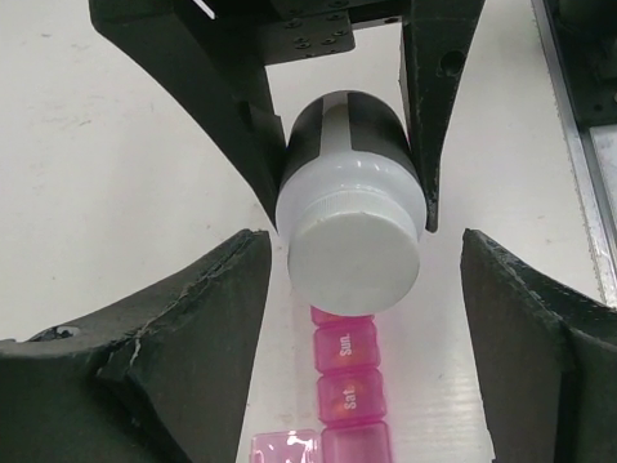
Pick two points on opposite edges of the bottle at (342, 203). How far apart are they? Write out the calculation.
True size ≈ 4.9 cm
Edge pixels: (277, 203), (425, 203)
Size in the image = 425 − 277 = 148 px
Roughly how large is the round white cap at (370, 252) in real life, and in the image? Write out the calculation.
True size ≈ 3.7 cm
Edge pixels: (289, 252), (417, 252)
Size in the image = 417 − 289 = 128 px
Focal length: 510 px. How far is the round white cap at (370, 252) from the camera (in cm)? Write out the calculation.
Distance from the camera = focal length × true size ÷ size in the image = 510 × 3.7 ÷ 128 = 14.7 cm
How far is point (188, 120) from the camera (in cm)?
44.3
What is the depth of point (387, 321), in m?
0.33
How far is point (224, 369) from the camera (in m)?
0.11
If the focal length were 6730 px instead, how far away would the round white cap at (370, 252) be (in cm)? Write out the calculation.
Distance from the camera = focal length × true size ÷ size in the image = 6730 × 3.7 ÷ 128 = 194.5 cm
